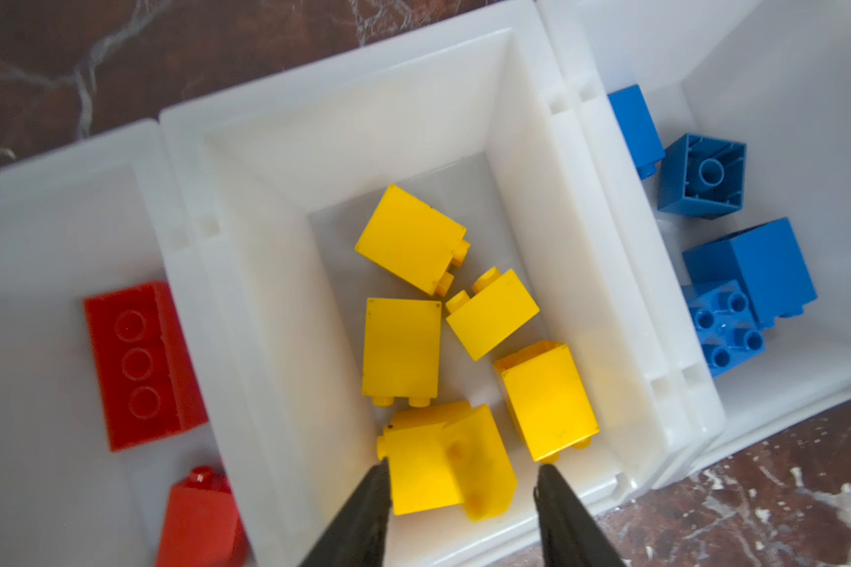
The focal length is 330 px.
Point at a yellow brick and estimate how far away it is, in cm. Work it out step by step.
Position in the image: (410, 239)
Edge pixels: (396, 274), (435, 209)
Span in the image = √((435 − 396)² + (274 − 209)²) = 76 px
True span ≈ 3.1 cm
Depth = focal length × true span ÷ span in the image = 330 × 3.1 ÷ 76 = 13.5 cm
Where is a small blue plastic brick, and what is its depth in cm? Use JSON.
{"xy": [703, 165], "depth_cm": 16.8}
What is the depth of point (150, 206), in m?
0.097
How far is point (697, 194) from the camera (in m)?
0.171
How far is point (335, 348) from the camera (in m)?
0.146
